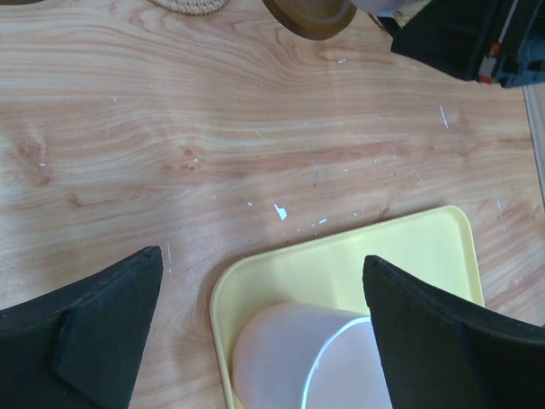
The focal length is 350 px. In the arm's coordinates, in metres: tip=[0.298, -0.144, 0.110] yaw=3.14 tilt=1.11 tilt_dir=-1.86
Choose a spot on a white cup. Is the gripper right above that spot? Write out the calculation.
White cup: pixel (308, 370)
Spot straight below the gripper: (188, 261)
Gap right in the image ≈ 0.035 m
Gap up in the image ≈ -0.054 m
Image right, in the arm's axes = (cos(yaw), sin(yaw)) = (cos(3.14), sin(3.14)) = (-1.000, 0.002)
Image up, in the arm's axes = (-sin(yaw), cos(yaw)) = (-0.002, -1.000)
Move = gap right × image right + gap up × image up = 0.035 × (-1.000, 0.002) + (-0.054) × (-0.002, -1.000) = (-0.035, 0.054) m
Target = tip + move = (0.298, -0.144) + (-0.035, 0.054) = (0.263, -0.090) m
Length of the move = √((-0.035)² + 0.054²) = 0.064 m
Lined up (within 0.02 m)? 0.064 ≥ 0.02, so no
